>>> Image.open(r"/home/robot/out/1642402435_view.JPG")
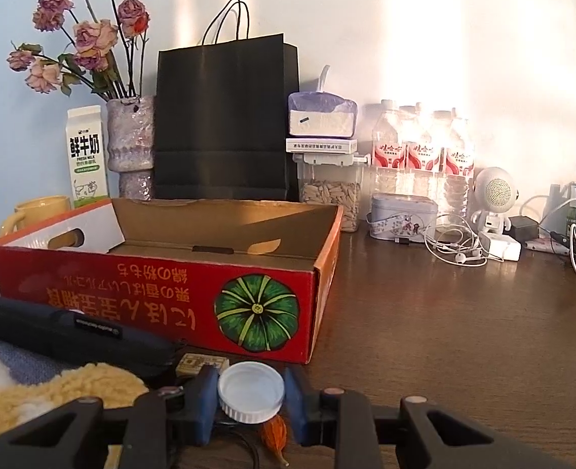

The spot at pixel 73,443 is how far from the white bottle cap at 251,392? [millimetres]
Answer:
69 mm.
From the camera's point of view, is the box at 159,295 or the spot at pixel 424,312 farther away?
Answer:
The spot at pixel 424,312.
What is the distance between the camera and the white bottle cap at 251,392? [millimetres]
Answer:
118 mm.
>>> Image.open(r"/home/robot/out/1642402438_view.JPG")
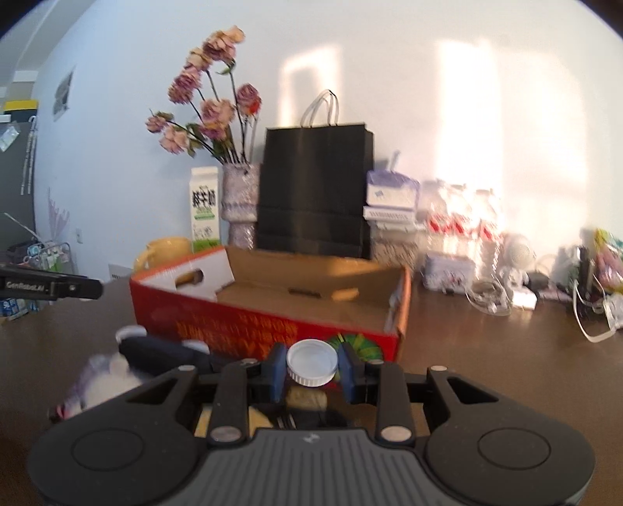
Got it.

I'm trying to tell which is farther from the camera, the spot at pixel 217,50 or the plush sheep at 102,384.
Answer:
The spot at pixel 217,50.
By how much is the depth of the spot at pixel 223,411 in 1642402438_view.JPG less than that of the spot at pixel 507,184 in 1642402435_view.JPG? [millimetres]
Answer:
509 mm.
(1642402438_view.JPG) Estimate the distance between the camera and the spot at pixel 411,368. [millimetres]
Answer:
298 mm.
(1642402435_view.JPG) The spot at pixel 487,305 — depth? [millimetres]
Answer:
359 mm.
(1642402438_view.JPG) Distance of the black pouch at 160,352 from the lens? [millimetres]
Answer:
202 mm.
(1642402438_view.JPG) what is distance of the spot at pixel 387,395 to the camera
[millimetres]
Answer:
73 mm.
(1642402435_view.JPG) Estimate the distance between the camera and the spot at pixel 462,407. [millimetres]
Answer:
208 mm.
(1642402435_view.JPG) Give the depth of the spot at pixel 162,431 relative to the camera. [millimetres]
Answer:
68 mm.
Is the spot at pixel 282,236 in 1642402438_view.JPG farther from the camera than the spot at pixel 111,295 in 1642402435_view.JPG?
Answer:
Yes.
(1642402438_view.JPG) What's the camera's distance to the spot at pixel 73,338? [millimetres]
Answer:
297 mm.
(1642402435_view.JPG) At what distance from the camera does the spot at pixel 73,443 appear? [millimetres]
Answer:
57 mm.
